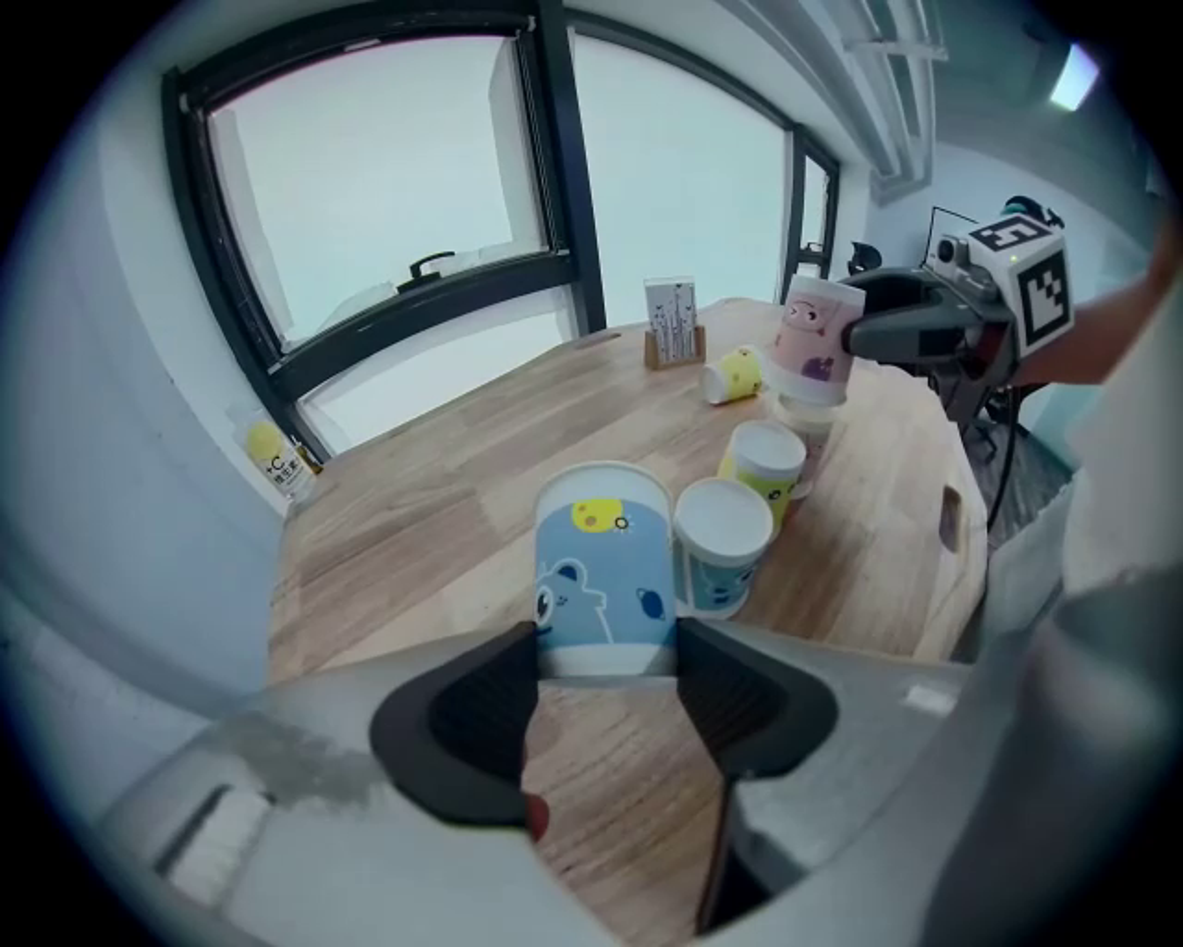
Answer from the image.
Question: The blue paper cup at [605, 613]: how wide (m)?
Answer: 0.050 metres.

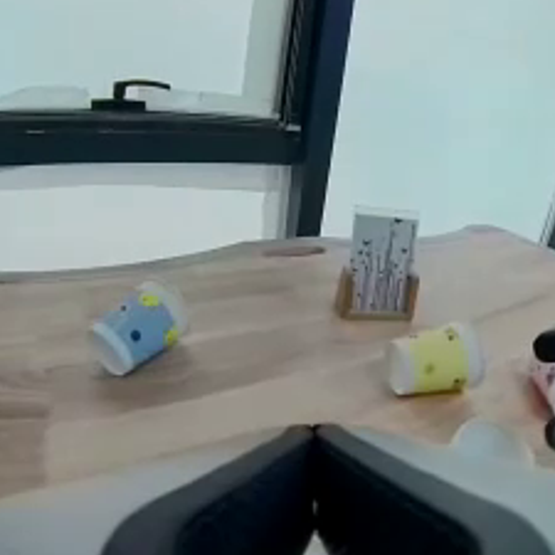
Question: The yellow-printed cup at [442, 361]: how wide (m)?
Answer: 0.062 metres.

